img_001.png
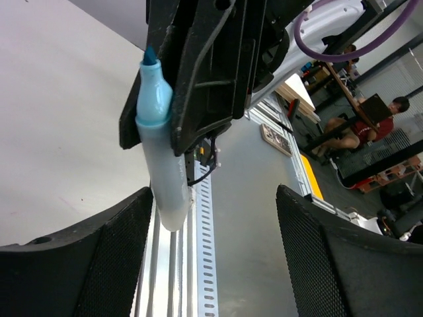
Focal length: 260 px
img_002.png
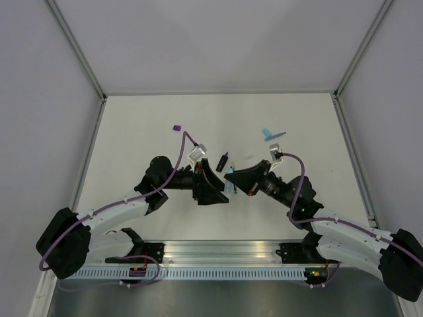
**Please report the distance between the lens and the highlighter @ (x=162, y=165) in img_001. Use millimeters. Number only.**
113

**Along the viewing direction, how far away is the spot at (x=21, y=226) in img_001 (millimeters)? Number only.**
274

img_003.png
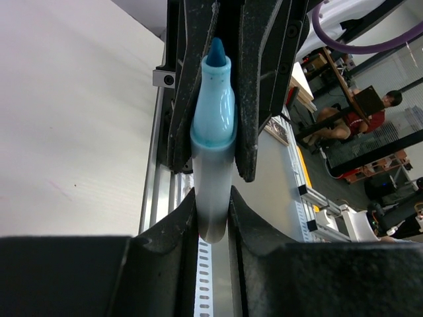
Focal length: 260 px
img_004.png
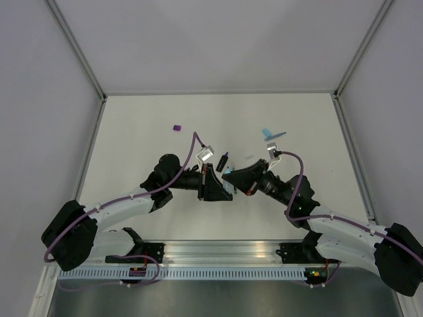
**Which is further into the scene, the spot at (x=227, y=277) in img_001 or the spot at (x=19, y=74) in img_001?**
spot at (x=227, y=277) in img_001

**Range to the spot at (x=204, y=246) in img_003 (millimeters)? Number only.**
417

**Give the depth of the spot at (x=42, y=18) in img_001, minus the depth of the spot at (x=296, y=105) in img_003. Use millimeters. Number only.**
-3870

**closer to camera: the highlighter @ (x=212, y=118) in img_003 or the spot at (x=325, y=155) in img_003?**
highlighter @ (x=212, y=118) in img_003

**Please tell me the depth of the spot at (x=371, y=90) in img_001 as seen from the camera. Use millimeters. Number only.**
4221

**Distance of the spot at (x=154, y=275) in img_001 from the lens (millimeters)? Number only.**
347

